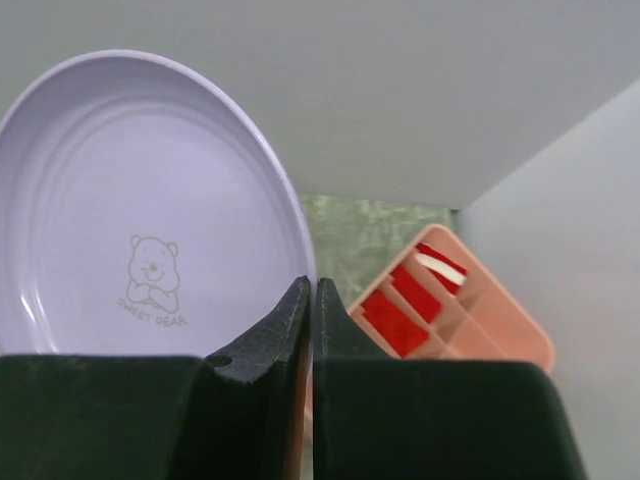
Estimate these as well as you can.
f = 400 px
<question>Report the depth value at the spot at pixel <126, 351>. Answer in centimeters.</question>
<answer>roughly 19.8 centimeters</answer>
<question>Verify: the spot at pixel <363, 56> has smaller depth from the camera than the spot at pixel <421, 203>.</question>
<answer>yes</answer>
<question>Who's closer to the camera, the spot at pixel <70, 80> or the spot at pixel <340, 253>?</question>
<answer>the spot at pixel <70, 80></answer>
<question>In this image, which is closer: the spot at pixel <433, 99> or the spot at pixel <562, 284>?</question>
<answer>the spot at pixel <433, 99></answer>
